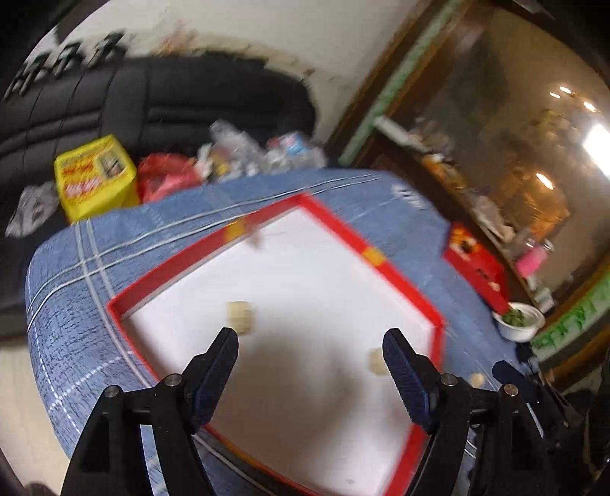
Say how much deeper the spot at 277,164 sits than the red tray at pixel 343,233. Tell me briefly. Approximately 54.4 cm.
Tell me if the spot at 335,115 is beyond 70 cm from the camera. Return a boolean. True
Going by depth from the camera, is the spot at 218,388 the nearer one relative to the spot at 330,245? Return a boolean. True
Which is farther away in this picture, the spot at 209,132 or the spot at 264,143? Tell me briefly. The spot at 264,143 is more distant.
The spot at 416,261 — depth? Tell me briefly. Roughly 39.4 cm from the viewpoint.
